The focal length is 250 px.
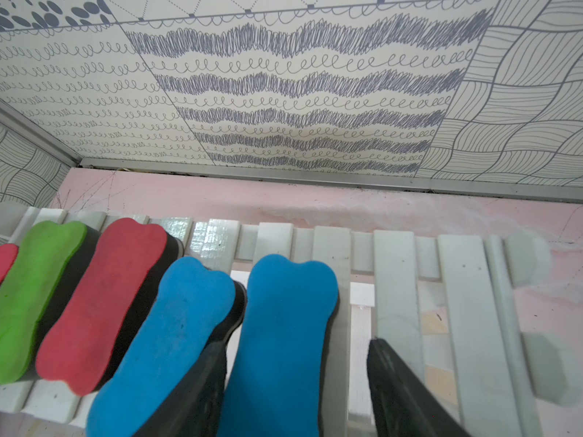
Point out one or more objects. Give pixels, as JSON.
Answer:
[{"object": "end blue eraser", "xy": [285, 333]}]

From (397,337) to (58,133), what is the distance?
76.2 centimetres

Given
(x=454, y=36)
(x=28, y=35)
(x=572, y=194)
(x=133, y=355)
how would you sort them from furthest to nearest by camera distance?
(x=572, y=194), (x=28, y=35), (x=454, y=36), (x=133, y=355)

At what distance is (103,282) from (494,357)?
173 millimetres

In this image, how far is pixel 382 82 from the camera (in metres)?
0.30

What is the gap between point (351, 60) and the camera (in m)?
0.29

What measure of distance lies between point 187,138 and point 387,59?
0.37 m

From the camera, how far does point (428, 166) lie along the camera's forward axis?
1.392 feet

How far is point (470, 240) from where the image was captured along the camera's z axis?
0.12 meters

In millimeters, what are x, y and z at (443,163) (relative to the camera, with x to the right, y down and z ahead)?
(258, -88, 410)

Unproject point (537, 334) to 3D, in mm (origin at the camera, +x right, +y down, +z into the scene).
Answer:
(94, 41, 93)

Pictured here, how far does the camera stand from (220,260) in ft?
0.44

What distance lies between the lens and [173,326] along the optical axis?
0.10 metres

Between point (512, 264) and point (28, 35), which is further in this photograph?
point (28, 35)

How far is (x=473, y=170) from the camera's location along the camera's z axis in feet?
1.36

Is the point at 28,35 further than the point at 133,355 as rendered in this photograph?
Yes

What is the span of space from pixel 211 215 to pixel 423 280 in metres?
0.42

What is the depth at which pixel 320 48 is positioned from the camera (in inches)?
11.02
